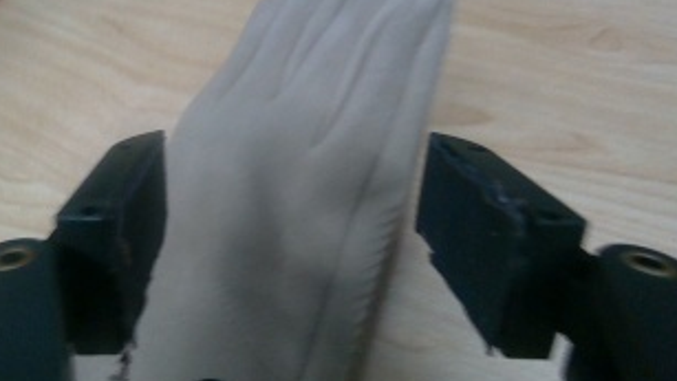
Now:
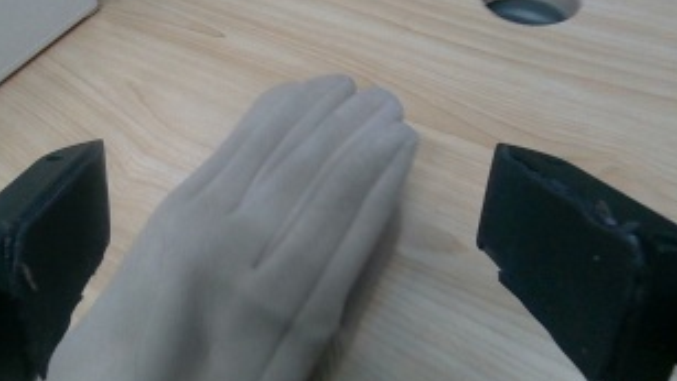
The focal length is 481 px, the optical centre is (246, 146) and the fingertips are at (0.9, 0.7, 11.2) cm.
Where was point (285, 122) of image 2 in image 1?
[301, 13]
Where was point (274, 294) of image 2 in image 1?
[342, 164]
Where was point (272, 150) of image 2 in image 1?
[298, 37]
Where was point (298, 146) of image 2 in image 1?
[328, 28]
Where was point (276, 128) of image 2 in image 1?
[290, 21]
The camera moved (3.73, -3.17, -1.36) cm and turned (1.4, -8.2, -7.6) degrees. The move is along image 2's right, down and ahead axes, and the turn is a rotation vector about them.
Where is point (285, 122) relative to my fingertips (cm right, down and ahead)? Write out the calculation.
In image 1: (301, 13)
Lens distortion: small
Corrected for the turn = (301, 13) rotated by (-1.4, 8.2, 7.6) degrees = (389, 35)
Shift in x = 389 - 285 = 104 px
Pixels from centre = 389 - 246 = 143 px
Depth = (focal length * move right - pixels from centre * move ahead) / shift = (481 * 3.73 - 143 * (-1.36)) / 104 = (1794.13 - (-194.48)) / 104 = 1988.61 / 104 = 19.1 cm
Right of the camera = (x - centre x) * depth / focal length = (285 - 246) * 19.1 / 481 = 1.5 cm
Down from the camera = (y - centre y) * depth / focal length = (122 - 146) * 19.1 / 481 = -1.0 cm
From the fingertips = (right, down, depth) - fingertips = (1.5, -1.0, 19.1) - (0.9, 0.7, 11.2) = (0.6, -1.7, 7.9) cm
Between the fingers? no
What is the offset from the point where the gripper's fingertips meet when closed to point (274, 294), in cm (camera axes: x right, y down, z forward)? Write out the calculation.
In image 1: (342, 164)
Lens distortion: small
Corrected for the turn = (342, 164) rotated by (-1.4, 8.2, 7.6) degrees = (412, 194)
Shift in x = 412 - 274 = 138 px
Pixels from centre = 412 - 246 = 166 px
Depth = (focal length * move right - pixels from centre * move ahead) / shift = (481 * 3.73 - 166 * (-1.36)) / 138 = (1794.13 - (-225.76)) / 138 = 2019.89 / 138 = 14.6 cm
Right of the camera = (x - centre x) * depth / focal length = (274 - 246) * 14.6 / 481 = 0.8 cm
Down from the camera = (y - centre y) * depth / focal length = (294 - 146) * 14.6 / 481 = 4.5 cm
From the fingertips = (right, down, depth) - fingertips = (0.8, 4.5, 14.6) - (0.9, 0.7, 11.2) = (-0.1, 3.8, 3.4) cm
Between the fingers? no
